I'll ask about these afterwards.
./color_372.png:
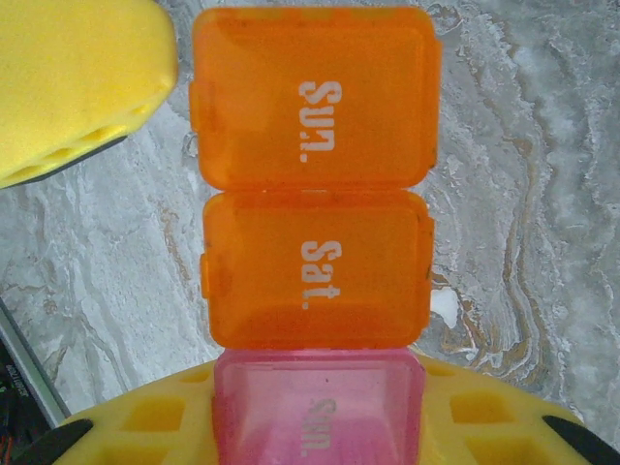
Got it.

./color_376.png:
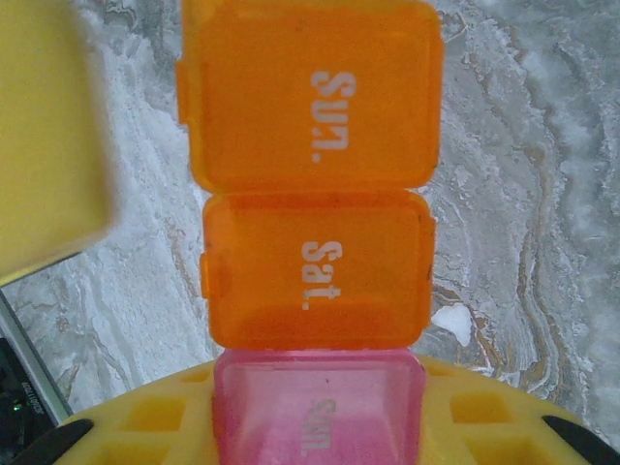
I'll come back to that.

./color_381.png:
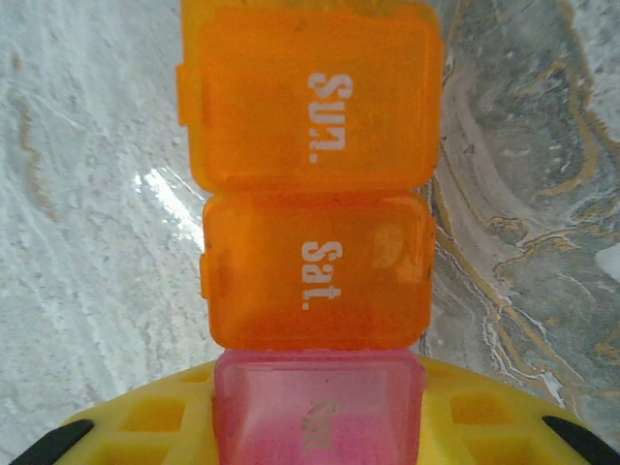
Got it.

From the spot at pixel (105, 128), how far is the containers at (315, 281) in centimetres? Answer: 8.0 centimetres
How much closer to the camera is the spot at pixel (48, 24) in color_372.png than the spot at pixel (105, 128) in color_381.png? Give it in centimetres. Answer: 3.2 centimetres
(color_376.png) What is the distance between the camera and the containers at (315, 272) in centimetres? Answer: 6.6 centimetres
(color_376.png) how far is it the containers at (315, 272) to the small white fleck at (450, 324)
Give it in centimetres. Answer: 15.5 centimetres
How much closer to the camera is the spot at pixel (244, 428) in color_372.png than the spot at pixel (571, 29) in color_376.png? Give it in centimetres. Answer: 10.6 centimetres
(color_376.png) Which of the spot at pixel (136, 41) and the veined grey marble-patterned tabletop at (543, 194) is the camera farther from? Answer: the spot at pixel (136, 41)
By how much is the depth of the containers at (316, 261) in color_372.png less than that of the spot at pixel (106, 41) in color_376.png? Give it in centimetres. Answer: 29.8 centimetres
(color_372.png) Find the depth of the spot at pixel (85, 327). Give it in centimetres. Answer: 34.3 centimetres
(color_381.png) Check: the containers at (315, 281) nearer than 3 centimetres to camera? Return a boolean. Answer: false
